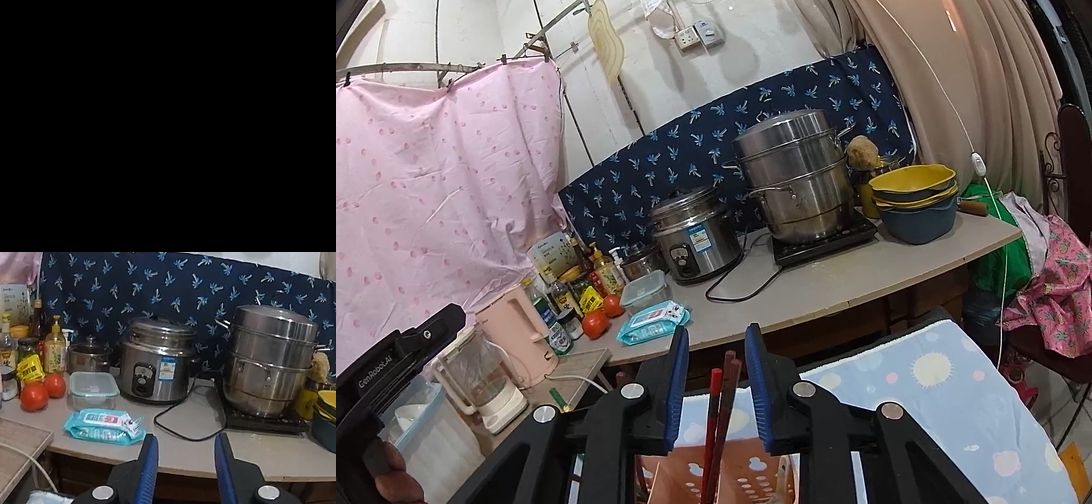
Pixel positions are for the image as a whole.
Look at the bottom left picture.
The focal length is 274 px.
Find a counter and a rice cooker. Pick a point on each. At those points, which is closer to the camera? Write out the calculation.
Counter: pixel (274, 458), depth: about 67.8 cm
Rice cooker: pixel (158, 365), depth: about 83.7 cm
Comparison: 67.8 < 83.7
Answer: counter
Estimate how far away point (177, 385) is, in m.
0.895
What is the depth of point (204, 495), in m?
0.716
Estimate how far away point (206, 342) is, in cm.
113.2
